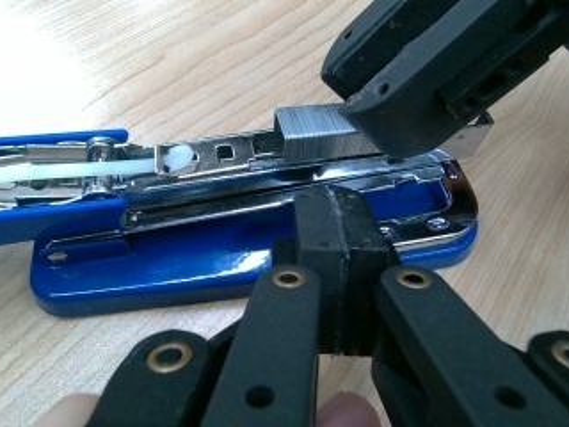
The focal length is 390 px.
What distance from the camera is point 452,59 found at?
7.4cm

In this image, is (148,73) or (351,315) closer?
(351,315)

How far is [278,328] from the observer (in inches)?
2.04

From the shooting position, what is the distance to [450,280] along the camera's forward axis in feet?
0.397

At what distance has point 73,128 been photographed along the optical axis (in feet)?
0.481

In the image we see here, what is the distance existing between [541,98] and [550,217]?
2.73 inches

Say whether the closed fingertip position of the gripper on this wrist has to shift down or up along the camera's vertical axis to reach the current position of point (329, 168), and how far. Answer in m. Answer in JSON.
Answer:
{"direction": "up", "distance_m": 0.020}

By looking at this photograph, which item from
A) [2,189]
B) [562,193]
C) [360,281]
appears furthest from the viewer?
[562,193]

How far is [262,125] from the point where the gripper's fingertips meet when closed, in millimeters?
62

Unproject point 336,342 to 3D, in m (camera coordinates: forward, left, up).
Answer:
(0.069, -0.009, -0.023)

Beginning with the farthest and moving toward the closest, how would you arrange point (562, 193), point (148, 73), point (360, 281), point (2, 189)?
point (148, 73)
point (562, 193)
point (2, 189)
point (360, 281)

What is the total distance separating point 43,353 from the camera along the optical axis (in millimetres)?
101

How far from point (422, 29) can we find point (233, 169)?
0.058m

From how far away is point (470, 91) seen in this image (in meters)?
0.076

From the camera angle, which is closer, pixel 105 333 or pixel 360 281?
pixel 360 281

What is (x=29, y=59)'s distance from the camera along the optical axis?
0.550 feet

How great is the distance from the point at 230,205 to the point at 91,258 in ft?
0.132

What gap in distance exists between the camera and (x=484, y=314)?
0.115 m

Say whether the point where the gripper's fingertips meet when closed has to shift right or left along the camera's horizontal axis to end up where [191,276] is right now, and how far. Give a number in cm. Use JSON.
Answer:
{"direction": "left", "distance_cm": 3.6}

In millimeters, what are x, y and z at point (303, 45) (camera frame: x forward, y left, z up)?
(186, -9, 81)

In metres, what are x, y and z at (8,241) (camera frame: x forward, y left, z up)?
(0.092, 0.066, -0.007)

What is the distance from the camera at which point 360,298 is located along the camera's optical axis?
6.6cm

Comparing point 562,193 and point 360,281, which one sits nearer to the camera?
point 360,281

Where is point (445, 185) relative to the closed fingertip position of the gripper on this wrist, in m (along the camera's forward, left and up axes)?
(0.009, -0.041, 0.016)

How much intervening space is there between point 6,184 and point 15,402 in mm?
53

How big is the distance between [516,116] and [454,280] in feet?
0.300

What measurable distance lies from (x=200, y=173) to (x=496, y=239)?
0.101m
